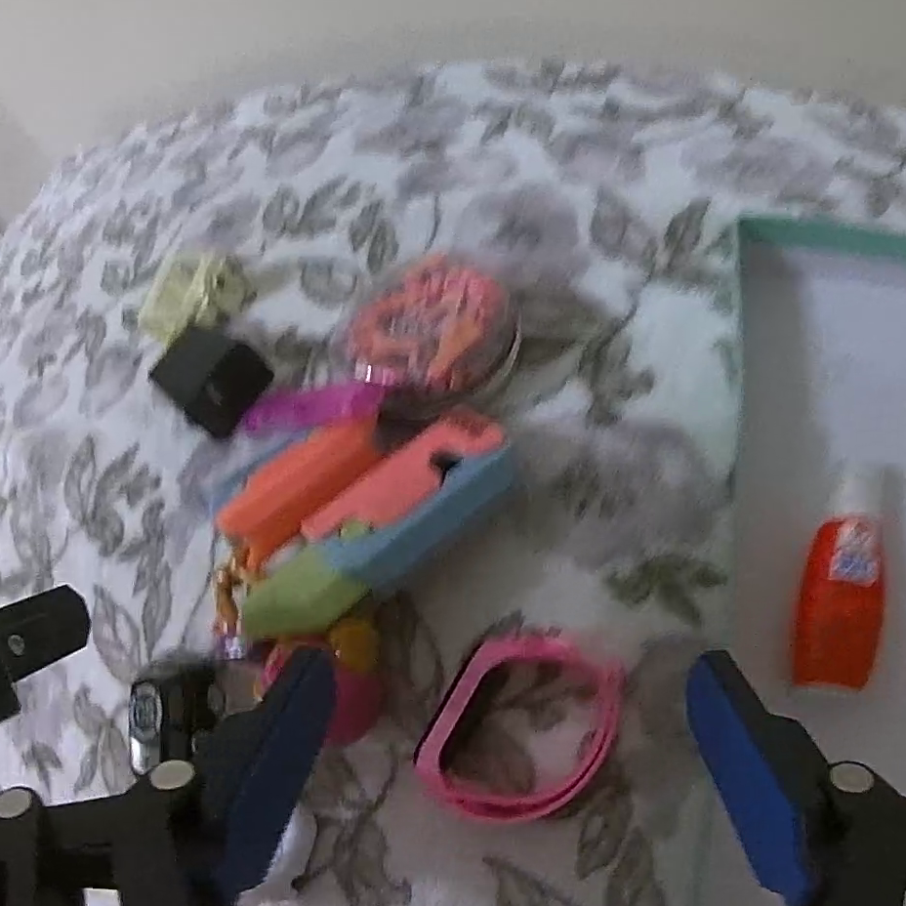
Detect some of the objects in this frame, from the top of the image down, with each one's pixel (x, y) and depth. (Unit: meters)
round pink container: [437, 331]; 0.208 m
black plastic part: [214, 378]; 0.231 m
purple plastic piece: [290, 410]; 0.216 m
colorful toy gun: [367, 538]; 0.176 m
red glue bottle: [840, 606]; 0.149 m
pink ball: [359, 697]; 0.165 m
black plastic part: [174, 704]; 0.177 m

